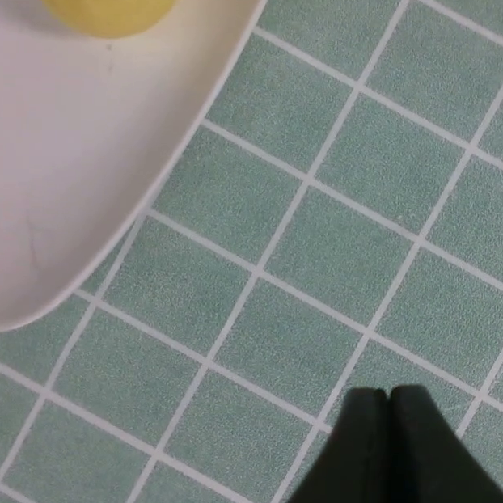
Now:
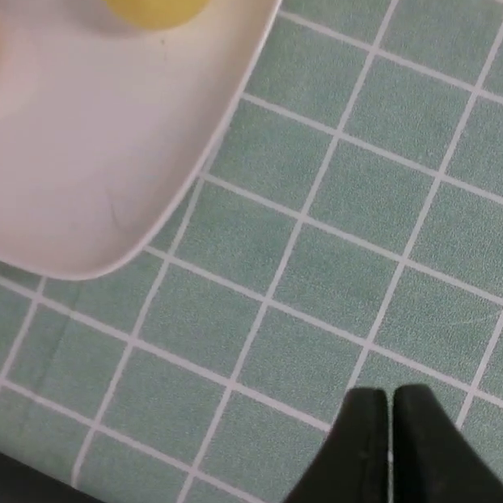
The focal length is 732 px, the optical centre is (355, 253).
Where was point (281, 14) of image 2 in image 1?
[256, 31]
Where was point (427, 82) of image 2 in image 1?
[416, 131]
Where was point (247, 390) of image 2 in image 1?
[175, 462]
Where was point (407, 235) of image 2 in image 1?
[376, 305]
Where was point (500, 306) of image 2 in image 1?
[470, 397]
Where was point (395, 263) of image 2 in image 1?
[358, 334]
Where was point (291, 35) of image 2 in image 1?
[264, 58]
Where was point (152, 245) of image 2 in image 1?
[78, 288]
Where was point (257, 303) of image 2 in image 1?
[195, 364]
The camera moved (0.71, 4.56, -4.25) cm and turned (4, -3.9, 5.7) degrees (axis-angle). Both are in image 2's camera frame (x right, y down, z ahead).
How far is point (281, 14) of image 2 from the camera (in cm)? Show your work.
Same point in image 1: (256, 31)
Lens distortion: small
With the camera's turn undone = (256, 31) rotated by (-4, 3.9, -5.7) degrees = (289, 95)
Disparity in y = 95 - 14 = 81 px
Pixels from centre = 95 - 253 = -158 px
Depth = (focal length · move down - pixels from centre · move ahead) / disparity = (732 · 4.56 - (-158) · (-4.25)) / 81 = (3337.92 - 671.5) / 81 = 2666.42 / 81 = 32.9 cm
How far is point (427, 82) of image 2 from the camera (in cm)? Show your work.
Same point in image 1: (416, 131)
Lens distortion: small
With the camera's turn undone = (416, 131) rotated by (-4, 3.9, -5.7) degrees = (456, 174)
Disparity in y = 174 - 82 = 92 px
Pixels from centre = 174 - 253 = -79 px
Depth = (focal length · move down - pixels from centre · move ahead) / disparity = (732 · 4.56 - (-79) · (-4.25)) / 92 = (3337.92 - 335.75) / 92 = 3002.17 / 92 = 32.6 cm
